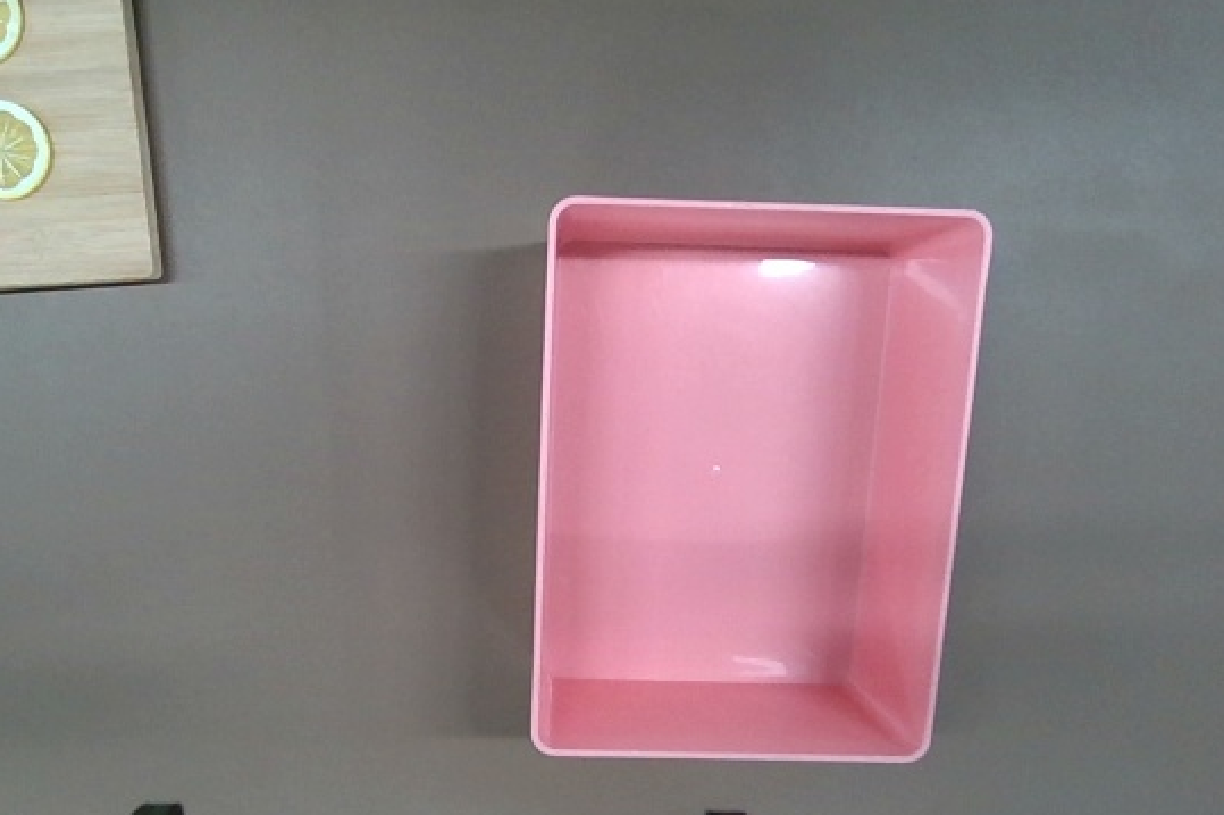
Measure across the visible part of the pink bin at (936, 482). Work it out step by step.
True span: about 25.7 cm
Edges: (538, 475), (960, 490)
Span in pixels = sqrt((960 - 538)^2 + (490 - 475)^2) = 422 px
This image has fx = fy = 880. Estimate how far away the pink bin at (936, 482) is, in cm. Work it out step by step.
Depth = focal length * true span / span in pixels = 880 * 25.7 / 422 = 53.6 cm
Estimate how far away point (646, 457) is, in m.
0.593
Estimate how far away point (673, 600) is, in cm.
61.2
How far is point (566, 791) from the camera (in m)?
0.637
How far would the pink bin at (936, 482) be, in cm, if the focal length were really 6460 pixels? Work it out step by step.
Depth = focal length * true span / span in pixels = 6460 * 25.7 / 422 = 393.4 cm
